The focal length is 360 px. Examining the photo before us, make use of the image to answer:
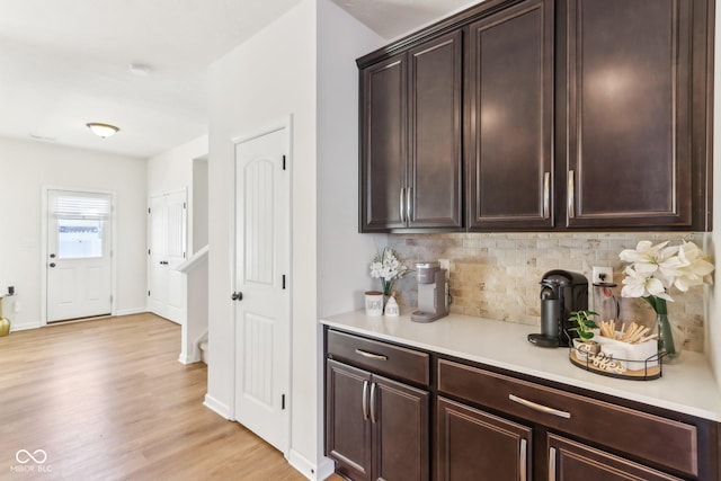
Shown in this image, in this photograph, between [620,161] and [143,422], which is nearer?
[620,161]

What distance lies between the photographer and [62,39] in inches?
99.0

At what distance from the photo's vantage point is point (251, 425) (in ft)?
8.27

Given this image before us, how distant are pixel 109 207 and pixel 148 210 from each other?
0.56 m

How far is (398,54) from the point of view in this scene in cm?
207

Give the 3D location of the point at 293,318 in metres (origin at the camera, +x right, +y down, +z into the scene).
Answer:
(-0.41, 0.48, 2.19)

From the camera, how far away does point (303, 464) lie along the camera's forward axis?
2.10 meters

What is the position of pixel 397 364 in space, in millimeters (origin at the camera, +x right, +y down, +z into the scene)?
(175, 594, 1711)

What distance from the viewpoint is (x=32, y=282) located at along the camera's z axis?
206 inches

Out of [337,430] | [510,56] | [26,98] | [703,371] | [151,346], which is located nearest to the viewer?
[703,371]

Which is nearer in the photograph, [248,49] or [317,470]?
[317,470]

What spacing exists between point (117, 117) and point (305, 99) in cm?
329

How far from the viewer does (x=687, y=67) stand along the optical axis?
49.4 inches

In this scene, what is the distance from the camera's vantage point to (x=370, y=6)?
7.07 ft

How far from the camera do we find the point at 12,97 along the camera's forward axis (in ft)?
11.5

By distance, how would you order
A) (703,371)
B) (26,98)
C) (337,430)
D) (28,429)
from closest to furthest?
(703,371)
(337,430)
(28,429)
(26,98)

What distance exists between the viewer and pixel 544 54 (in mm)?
1552

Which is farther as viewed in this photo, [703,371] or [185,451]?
[185,451]

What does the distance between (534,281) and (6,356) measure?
5.46 m

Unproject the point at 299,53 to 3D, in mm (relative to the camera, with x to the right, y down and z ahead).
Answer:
(-369, -1123, 2145)

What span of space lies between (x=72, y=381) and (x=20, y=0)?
3083 millimetres

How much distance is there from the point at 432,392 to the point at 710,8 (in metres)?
1.76

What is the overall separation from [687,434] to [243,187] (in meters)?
2.54
